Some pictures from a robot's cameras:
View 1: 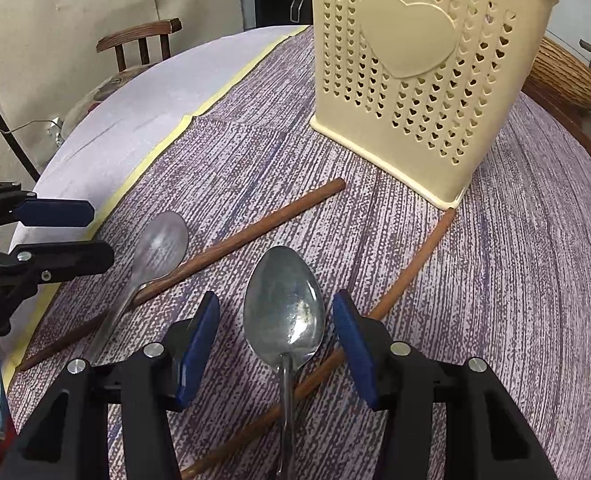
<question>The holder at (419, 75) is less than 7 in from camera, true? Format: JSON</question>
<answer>{"estimate": true}</answer>
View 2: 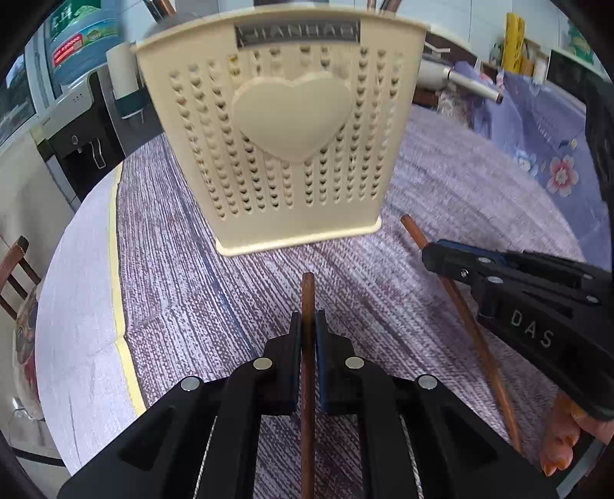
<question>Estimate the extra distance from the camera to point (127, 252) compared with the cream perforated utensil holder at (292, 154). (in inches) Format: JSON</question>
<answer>{"estimate_in": 2.5}</answer>
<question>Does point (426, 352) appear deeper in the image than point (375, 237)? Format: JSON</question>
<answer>{"estimate": false}</answer>
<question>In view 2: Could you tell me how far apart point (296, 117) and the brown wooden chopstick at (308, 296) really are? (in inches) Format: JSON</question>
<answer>{"estimate_in": 3.8}</answer>
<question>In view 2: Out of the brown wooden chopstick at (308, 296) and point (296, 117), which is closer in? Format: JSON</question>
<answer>{"estimate": "point (296, 117)"}</answer>
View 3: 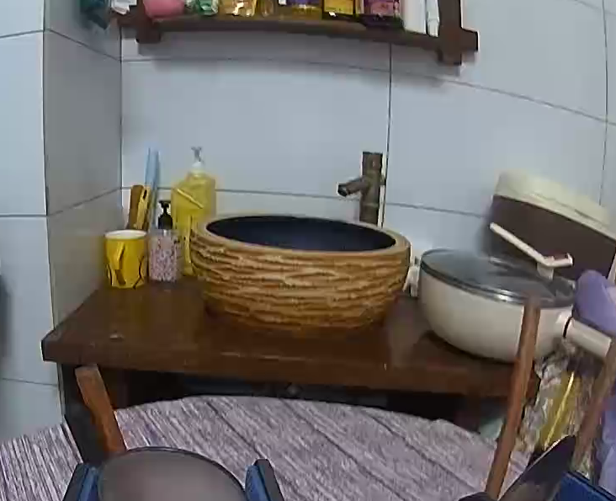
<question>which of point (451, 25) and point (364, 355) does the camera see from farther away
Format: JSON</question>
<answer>{"estimate": "point (451, 25)"}</answer>
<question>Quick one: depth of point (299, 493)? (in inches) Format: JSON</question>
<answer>{"estimate_in": 17.0}</answer>
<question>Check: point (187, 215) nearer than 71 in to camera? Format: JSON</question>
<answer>{"estimate": true}</answer>
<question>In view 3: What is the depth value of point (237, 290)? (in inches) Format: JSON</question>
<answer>{"estimate_in": 30.4}</answer>
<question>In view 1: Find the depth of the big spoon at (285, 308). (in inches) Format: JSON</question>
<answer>{"estimate_in": 4.7}</answer>
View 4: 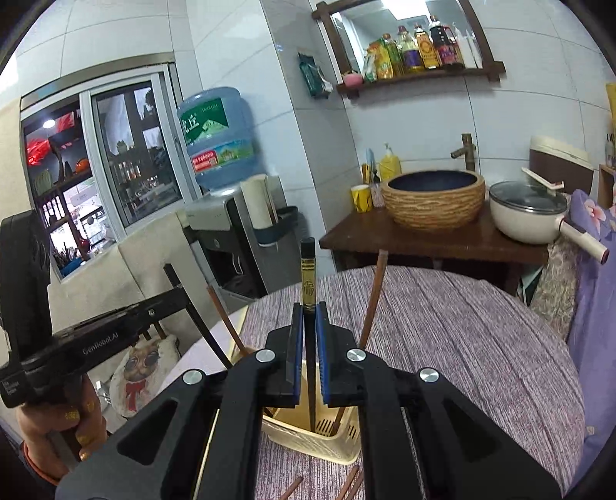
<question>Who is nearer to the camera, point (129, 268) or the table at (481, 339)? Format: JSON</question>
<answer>{"estimate": "table at (481, 339)"}</answer>
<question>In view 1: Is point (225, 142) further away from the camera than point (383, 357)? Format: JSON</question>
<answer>{"estimate": true}</answer>
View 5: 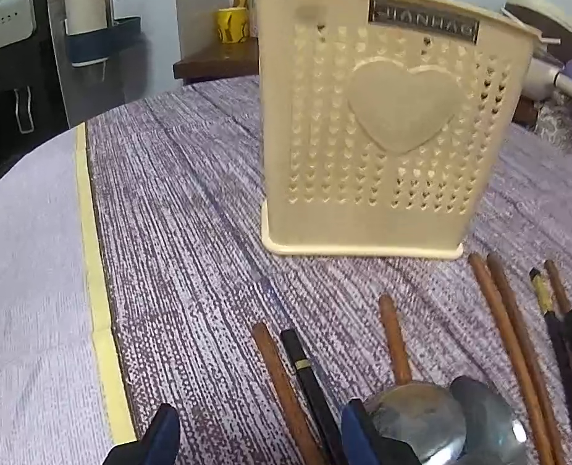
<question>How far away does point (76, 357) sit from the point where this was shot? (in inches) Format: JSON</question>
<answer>{"estimate_in": 6.3}</answer>
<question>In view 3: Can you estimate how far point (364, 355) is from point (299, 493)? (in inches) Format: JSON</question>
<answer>{"estimate_in": 13.9}</answer>
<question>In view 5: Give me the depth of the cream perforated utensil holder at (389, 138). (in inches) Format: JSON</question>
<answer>{"estimate_in": 7.1}</answer>
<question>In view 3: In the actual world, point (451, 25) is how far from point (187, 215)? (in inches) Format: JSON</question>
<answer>{"estimate_in": 28.9}</answer>
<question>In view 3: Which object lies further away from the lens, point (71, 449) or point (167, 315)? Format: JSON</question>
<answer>{"estimate": "point (167, 315)"}</answer>
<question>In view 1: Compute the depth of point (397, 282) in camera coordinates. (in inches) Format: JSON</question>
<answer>{"estimate_in": 5.4}</answer>
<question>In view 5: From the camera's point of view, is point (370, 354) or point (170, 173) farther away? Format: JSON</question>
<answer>{"estimate": "point (170, 173)"}</answer>
